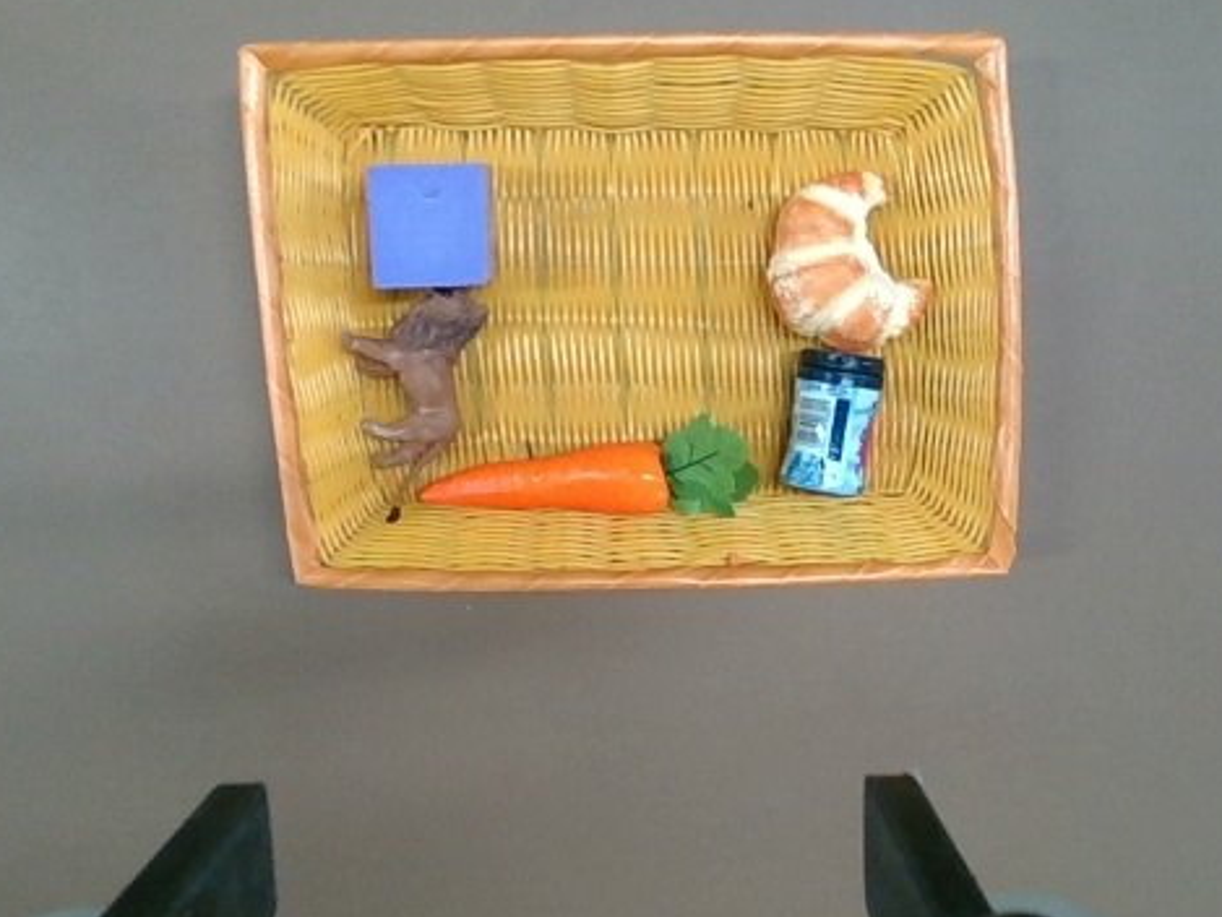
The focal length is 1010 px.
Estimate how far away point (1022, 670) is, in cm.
61.9
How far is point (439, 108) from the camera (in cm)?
55.0
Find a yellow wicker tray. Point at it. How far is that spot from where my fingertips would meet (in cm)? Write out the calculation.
Where the fingertips would meet: at (572, 793), depth: about 16.4 cm
Yellow wicker tray: at (647, 155), depth: about 57.4 cm
Ahead = object depth - fingertip depth = 57.4 - 16.4 = 41.0 cm
Right of the fingertips: about 1.6 cm
Down from the fingertips: about -21.4 cm
Total distance = sqrt(ahead^2 + right^2 + down^2) = sqrt(41.0^2 + 1.6^2 + (-21.4)^2) = 46.3 cm
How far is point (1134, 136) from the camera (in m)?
0.583
